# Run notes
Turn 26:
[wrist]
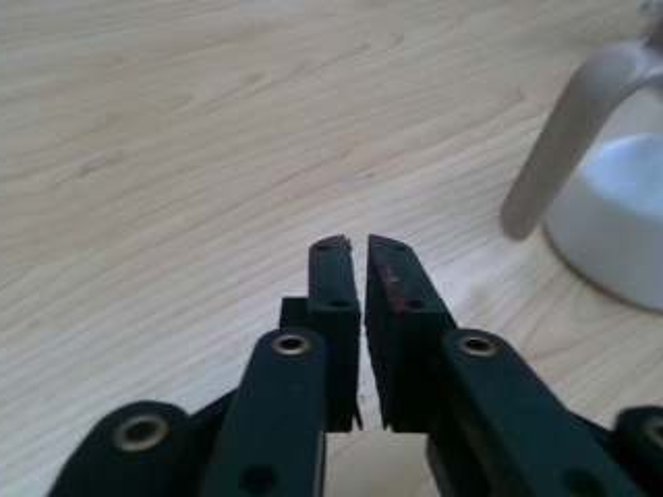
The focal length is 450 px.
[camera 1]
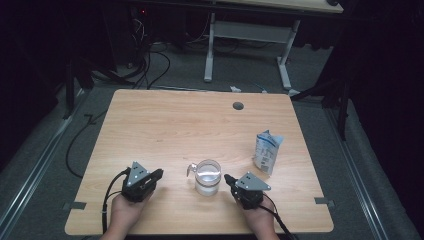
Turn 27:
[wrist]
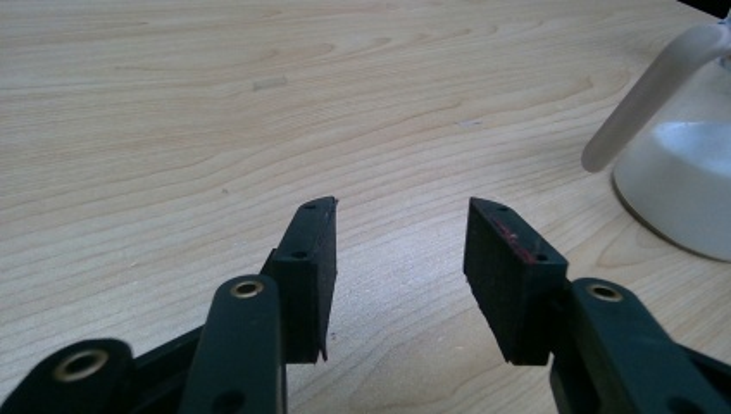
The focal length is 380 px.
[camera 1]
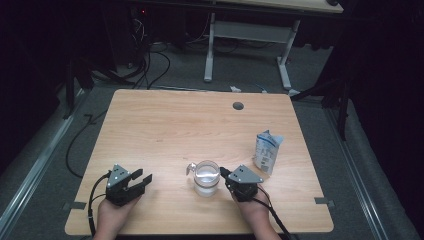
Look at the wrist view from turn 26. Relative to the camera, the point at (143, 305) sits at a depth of 164 millimetres.
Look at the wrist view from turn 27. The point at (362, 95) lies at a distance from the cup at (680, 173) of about 172 millimetres.
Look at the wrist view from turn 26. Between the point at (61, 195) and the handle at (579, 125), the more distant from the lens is the point at (61, 195).
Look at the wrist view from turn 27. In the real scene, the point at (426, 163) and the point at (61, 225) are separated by 166 millimetres, point to point.
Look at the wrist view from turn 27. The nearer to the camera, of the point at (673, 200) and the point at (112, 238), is the point at (112, 238).
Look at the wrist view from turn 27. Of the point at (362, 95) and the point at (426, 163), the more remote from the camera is the point at (362, 95).
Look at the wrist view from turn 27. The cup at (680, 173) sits 176 millimetres from the camera.
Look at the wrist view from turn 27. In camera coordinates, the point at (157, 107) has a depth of 202 millimetres.
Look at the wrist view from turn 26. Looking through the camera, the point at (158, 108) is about 250 millimetres away.
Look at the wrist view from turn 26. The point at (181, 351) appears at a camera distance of 153 millimetres.
